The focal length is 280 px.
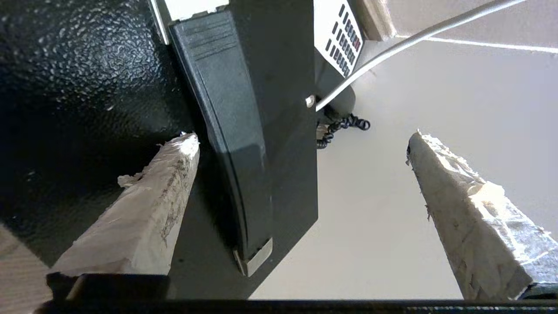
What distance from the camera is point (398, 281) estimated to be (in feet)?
1.31

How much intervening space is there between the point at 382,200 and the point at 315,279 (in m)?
0.17

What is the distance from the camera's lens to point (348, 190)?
1.526ft

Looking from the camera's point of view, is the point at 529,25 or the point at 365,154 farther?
the point at 365,154

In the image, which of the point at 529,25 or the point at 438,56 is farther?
the point at 438,56

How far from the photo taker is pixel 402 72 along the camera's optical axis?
452 millimetres

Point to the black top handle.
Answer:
(226, 126)

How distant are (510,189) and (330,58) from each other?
0.915 feet

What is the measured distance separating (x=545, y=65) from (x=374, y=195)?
272 millimetres

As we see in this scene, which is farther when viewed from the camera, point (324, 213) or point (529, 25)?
point (324, 213)

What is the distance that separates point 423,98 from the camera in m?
0.43

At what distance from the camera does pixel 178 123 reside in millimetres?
130

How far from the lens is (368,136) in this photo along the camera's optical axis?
46.4cm

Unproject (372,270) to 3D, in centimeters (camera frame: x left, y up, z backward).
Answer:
(-13.9, -16.9, -42.3)

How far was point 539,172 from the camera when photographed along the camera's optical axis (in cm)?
33.7

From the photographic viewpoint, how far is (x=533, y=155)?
0.34 m

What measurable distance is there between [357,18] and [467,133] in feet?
0.72

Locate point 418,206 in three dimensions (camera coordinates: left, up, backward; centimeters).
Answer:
(-19.9, -6.8, -40.4)
